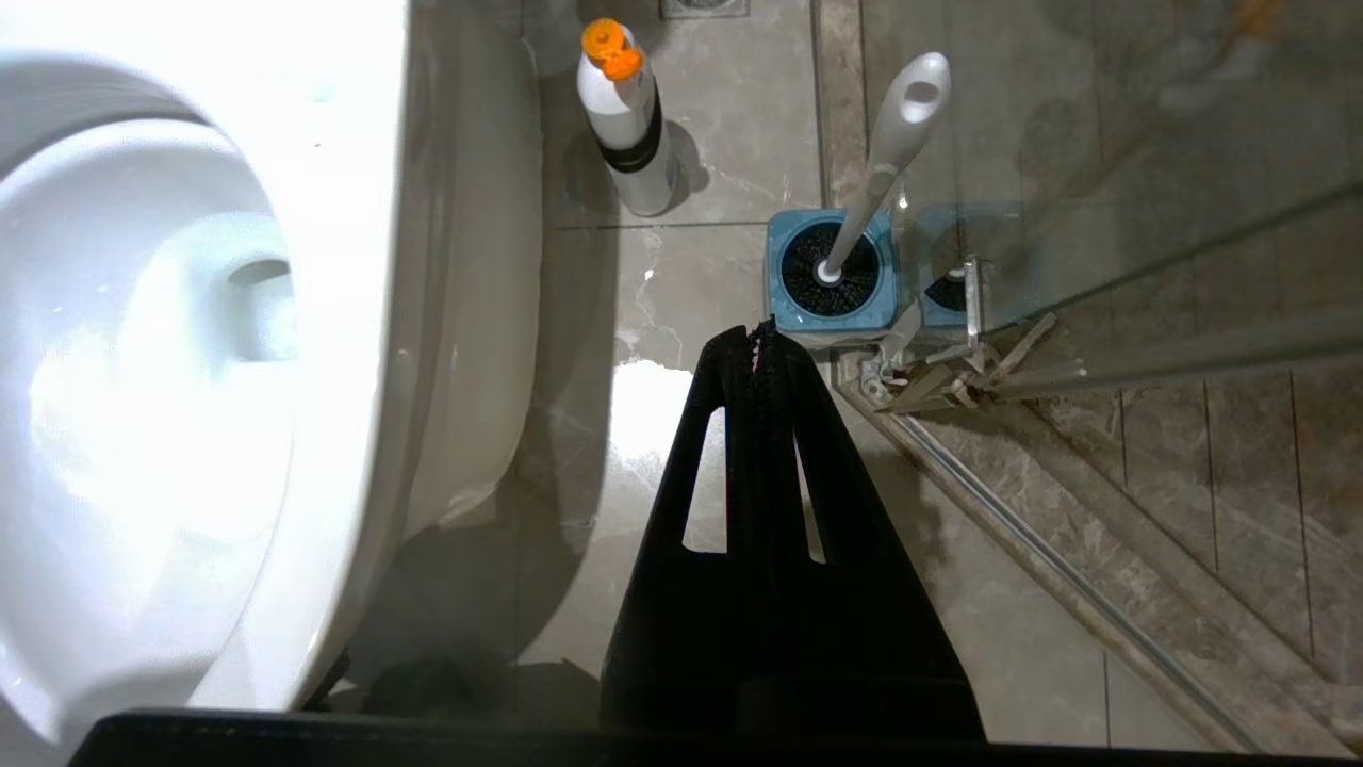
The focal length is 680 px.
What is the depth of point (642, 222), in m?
0.731
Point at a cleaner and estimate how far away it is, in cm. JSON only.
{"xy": [618, 88], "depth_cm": 49.1}
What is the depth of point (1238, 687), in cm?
60.3
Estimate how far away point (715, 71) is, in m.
0.736
